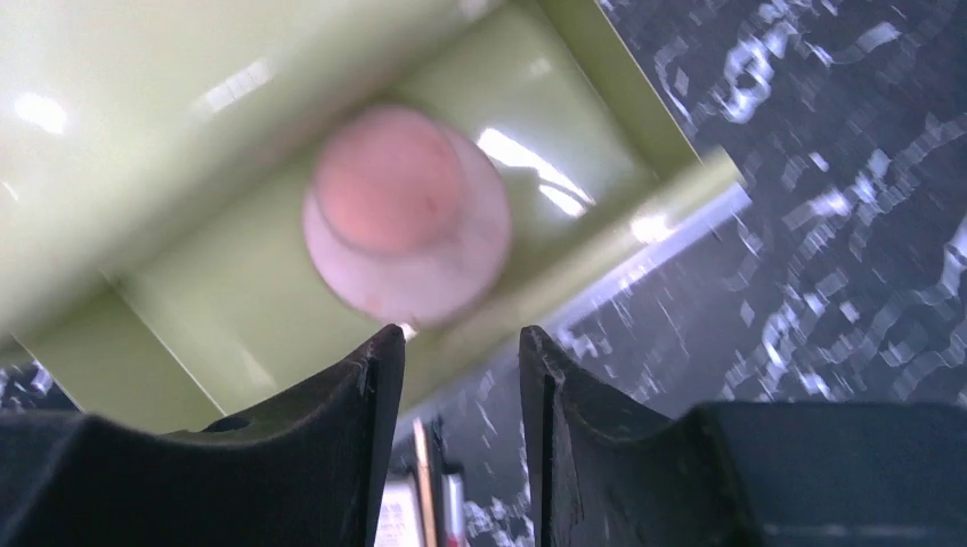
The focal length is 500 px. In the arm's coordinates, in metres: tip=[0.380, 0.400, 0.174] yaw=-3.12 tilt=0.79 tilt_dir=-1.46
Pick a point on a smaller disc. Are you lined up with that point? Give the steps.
Smaller disc: at (382, 192)
Going straight down, the gripper lands at: (467, 322)
Gap right in the image ~ -0.035 m
Gap up in the image ~ 0.047 m
Image right, in the arm's axes = (cos(yaw), sin(yaw)) = (cos(-3.12), sin(-3.12)) = (-1.000, -0.022)
Image up, in the arm's axes = (-sin(yaw), cos(yaw)) = (0.022, -1.000)
Move = gap right * image right + gap up * image up = -0.035 * (-1.000, -0.022) + 0.047 * (0.022, -1.000) = (0.036, -0.046) m
Target = tip + move = (0.380, 0.400) + (0.036, -0.046) = (0.416, 0.354) m
Length of the move = sqrt(0.036**2 + (-0.046)**2) = 0.058 m
Lined up (within 0.02 m)? 0.058 >= 0.02, so no
